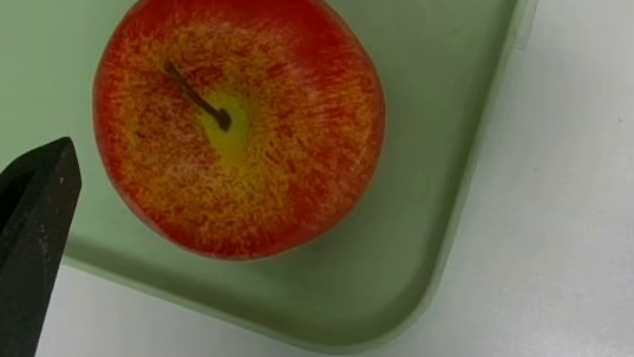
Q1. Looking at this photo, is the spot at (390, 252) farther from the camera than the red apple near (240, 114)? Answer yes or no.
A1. Yes.

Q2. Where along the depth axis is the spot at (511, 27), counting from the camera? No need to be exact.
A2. Approximately 9 inches.

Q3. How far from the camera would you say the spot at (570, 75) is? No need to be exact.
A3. Approximately 9 inches.

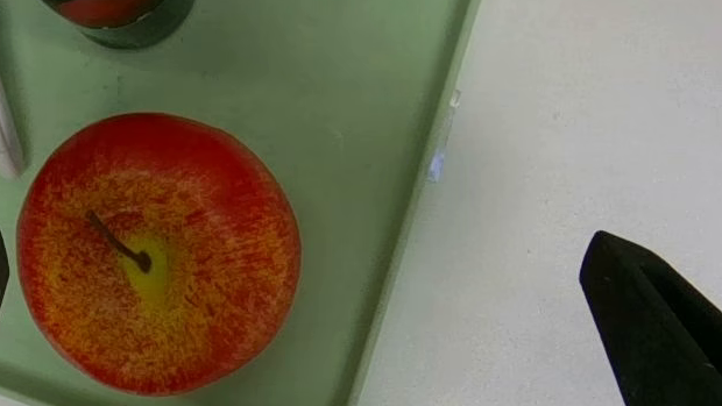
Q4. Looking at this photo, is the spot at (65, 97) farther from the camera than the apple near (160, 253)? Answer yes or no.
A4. Yes.

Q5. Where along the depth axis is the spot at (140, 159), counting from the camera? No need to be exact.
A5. Approximately 7 inches.

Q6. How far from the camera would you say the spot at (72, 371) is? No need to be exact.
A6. Approximately 10 inches.

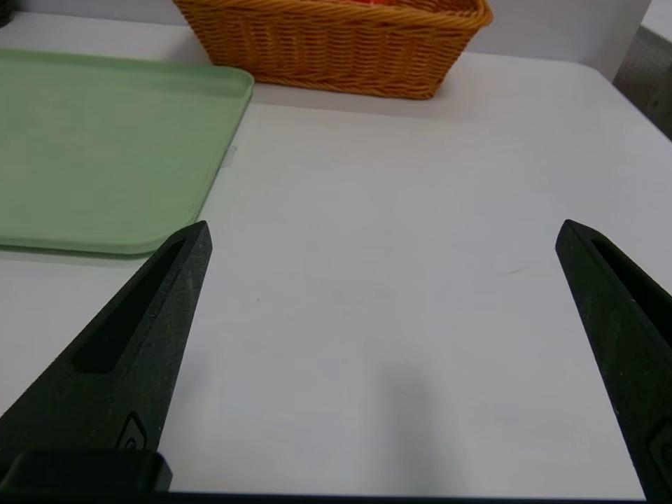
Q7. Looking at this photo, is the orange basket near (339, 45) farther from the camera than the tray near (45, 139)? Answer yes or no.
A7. Yes.

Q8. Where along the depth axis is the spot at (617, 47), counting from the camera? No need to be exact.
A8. Approximately 22 inches.

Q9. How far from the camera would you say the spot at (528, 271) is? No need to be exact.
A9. Approximately 11 inches.

